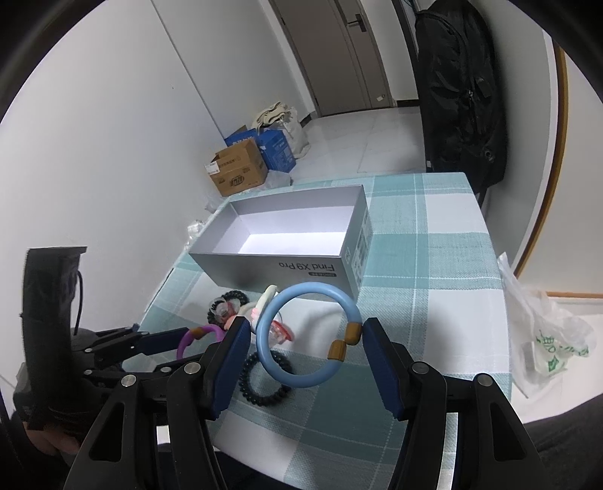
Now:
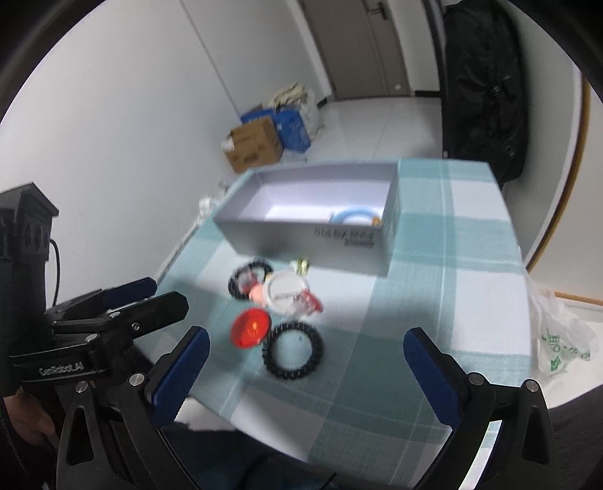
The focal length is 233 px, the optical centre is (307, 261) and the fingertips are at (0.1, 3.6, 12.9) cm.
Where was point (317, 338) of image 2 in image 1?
[288, 366]
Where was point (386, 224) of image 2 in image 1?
[347, 252]
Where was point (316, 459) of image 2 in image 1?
[291, 479]
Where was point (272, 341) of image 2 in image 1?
[247, 369]
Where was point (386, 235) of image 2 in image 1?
[349, 263]
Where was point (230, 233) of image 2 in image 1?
[207, 265]
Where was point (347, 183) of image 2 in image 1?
[316, 209]
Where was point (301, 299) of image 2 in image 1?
[272, 329]
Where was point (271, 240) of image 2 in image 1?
[244, 272]
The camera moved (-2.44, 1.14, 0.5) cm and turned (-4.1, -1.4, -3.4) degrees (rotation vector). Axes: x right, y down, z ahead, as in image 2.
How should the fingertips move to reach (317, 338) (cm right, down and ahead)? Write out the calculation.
Same point in image 1: (288, 366)
Lens distortion: too large to triangulate
Depth ≈ 18.1 cm
Right of the camera ≈ 0.8 cm
Down from the camera ≈ 6.2 cm
Offset = (right, down, depth) − fingertips = (0.8, 6.2, 18.1) − (0.1, 3.6, 12.9) = (0.7, 2.6, 5.2) cm
Would closing now pinch that exact spot? no
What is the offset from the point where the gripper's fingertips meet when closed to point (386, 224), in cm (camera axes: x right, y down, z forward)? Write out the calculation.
Same point in image 1: (347, 252)
Lens distortion: too large to triangulate
Depth ≈ 16.8 cm
Right of the camera ≈ 5.9 cm
Down from the camera ≈ -2.8 cm
Offset = (right, down, depth) − fingertips = (5.9, -2.8, 16.8) − (0.1, 3.6, 12.9) = (5.8, -6.4, 3.9) cm
Would closing now pinch that exact spot? no
